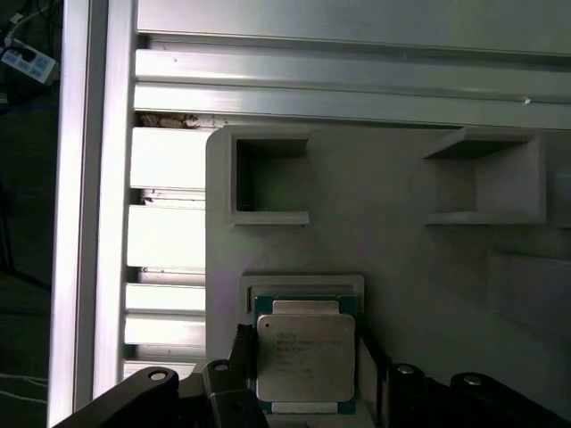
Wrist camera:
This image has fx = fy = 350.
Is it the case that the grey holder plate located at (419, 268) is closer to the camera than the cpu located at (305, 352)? no
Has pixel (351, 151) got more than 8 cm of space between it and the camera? yes
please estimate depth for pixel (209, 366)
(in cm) It's about 11.0 cm away.
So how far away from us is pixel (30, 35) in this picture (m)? The depth is 1.001 m.
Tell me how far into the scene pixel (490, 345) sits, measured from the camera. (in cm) Pixel (490, 345) sits about 17.6 cm away.
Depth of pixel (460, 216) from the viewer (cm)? Somewhere near 14.0 cm.
